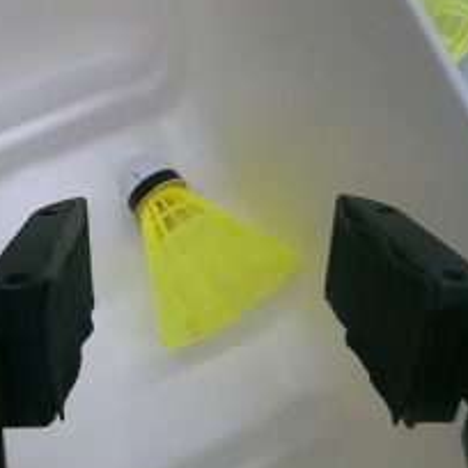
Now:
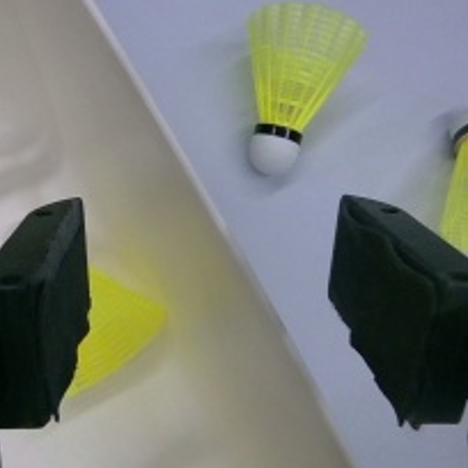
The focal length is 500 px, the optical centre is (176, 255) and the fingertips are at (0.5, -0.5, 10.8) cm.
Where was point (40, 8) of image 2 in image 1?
out of view
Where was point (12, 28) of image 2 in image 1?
out of view
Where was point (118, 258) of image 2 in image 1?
[247, 196]
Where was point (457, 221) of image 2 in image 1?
out of view
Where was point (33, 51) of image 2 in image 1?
out of view
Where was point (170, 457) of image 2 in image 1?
[284, 419]
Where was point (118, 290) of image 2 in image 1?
[249, 233]
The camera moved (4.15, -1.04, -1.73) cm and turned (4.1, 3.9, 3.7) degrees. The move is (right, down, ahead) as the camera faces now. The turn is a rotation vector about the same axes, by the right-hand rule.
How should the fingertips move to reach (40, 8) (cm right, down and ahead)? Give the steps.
Match in image 1: out of view, so can't triangulate
Estimated depth ≈ 17.0 cm
Right of the camera = (x - centre x) · depth / focal length = (40 - 176) · 17.0 / 500 = -4.6 cm
Down from the camera = (y - centre y) · depth / focal length = (8 - 255) · 17.0 / 500 = -8.4 cm
Offset = (right, down, depth) - fingertips = (-4.6, -8.4, 17.0) - (0.5, -0.5, 10.8) = (-5.1, -7.9, 6.2) cm
Between the fingers? no
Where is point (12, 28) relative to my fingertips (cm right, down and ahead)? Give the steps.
Match in image 1: out of view, so can't triangulate
Estimated depth ≈ 20.1 cm
Right of the camera = (x - centre x) · depth / focal length = (12 - 176) · 20.1 / 500 = -6.6 cm
Down from the camera = (y - centre y) · depth / focal length = (28 - 255) · 20.1 / 500 = -9.1 cm
Offset = (right, down, depth) - fingertips = (-6.6, -9.1, 20.1) - (0.5, -0.5, 10.8) = (-7.1, -8.6, 9.3) cm
Between the fingers? no
